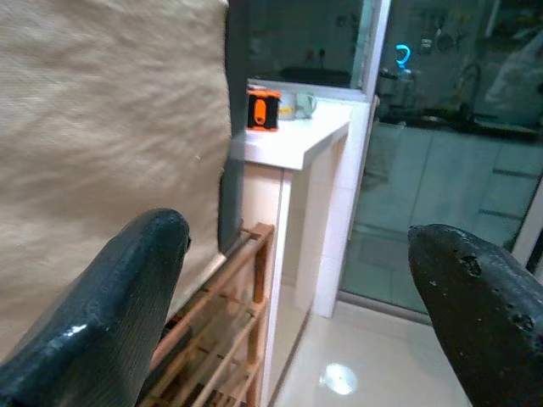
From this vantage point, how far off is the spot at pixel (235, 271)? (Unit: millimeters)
About 569mm
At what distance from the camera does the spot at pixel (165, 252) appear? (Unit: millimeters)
About 81mm
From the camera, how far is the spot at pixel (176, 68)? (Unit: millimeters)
About 324mm
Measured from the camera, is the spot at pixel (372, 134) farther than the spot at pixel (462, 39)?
Yep
